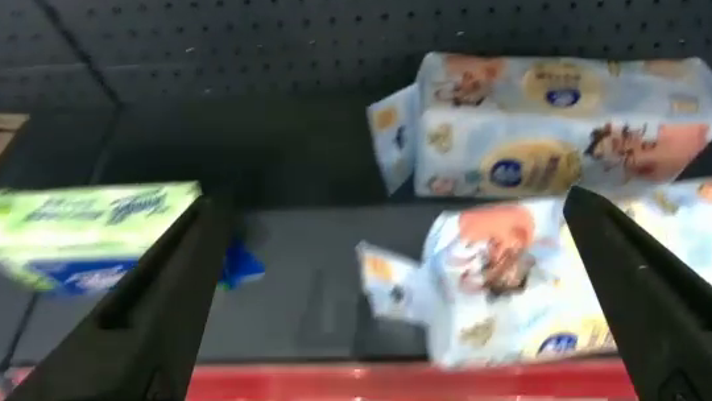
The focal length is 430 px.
The actual distance between the green-and-blue tissue pack located at (75,231) and the spot at (459,4) is close to 36.8cm.
The distance of the spot at (110,377) from the spot at (70,67) is about 50.9cm.
The picture puts the spot at (459,4) at a depth of 40.7cm.
In this photo, of the spot at (161,27) and the spot at (110,377), the more distant one is the spot at (161,27).
The spot at (644,371) and the spot at (161,27) are 47.7cm apart.
